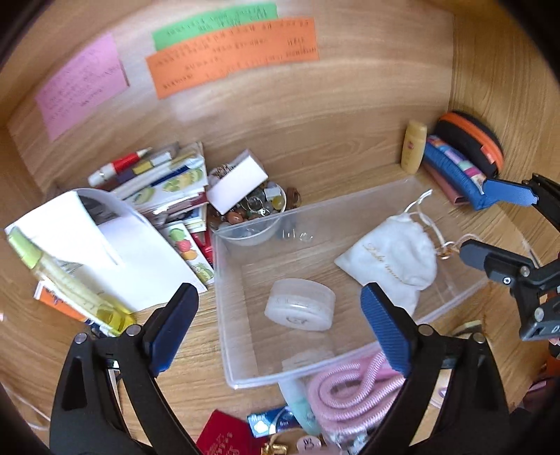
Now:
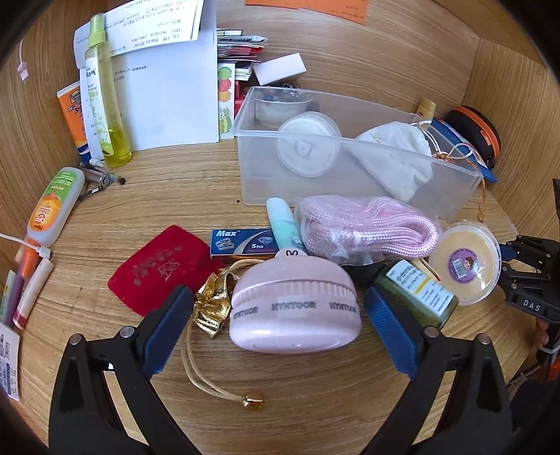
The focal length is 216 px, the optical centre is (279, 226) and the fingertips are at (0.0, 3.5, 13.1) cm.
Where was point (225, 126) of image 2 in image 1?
[207, 275]
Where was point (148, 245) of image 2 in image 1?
[205, 430]
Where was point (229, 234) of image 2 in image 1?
[260, 418]
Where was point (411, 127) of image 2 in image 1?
[409, 228]
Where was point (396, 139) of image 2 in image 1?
[393, 249]
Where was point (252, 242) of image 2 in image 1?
[279, 420]
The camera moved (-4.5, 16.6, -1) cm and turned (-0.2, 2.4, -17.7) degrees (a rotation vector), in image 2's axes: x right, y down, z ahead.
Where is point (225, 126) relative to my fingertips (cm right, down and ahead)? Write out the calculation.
Match in image 1: (207, 275)
Lens distortion: too large to triangulate
Depth by eye ≈ 26.6 cm
Right of the camera ≈ -7.3 cm
Down from the camera ≈ -13.6 cm
Offset = (right, down, depth) - fingertips = (-7.3, -13.6, 26.6) - (0.0, 3.5, 13.1) = (-7.3, -17.1, 13.5) cm
Between the fingers? no
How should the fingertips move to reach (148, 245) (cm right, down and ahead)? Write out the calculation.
Match in image 1: (205, 430)
Lens distortion: too large to triangulate
Depth by eye ≈ 13.8 cm
Right of the camera ≈ -9.7 cm
Down from the camera ≈ 1.4 cm
Offset = (right, down, depth) - fingertips = (-9.7, 1.4, 13.8) - (0.0, 3.5, 13.1) = (-9.7, -2.1, 0.7) cm
Between the fingers? no
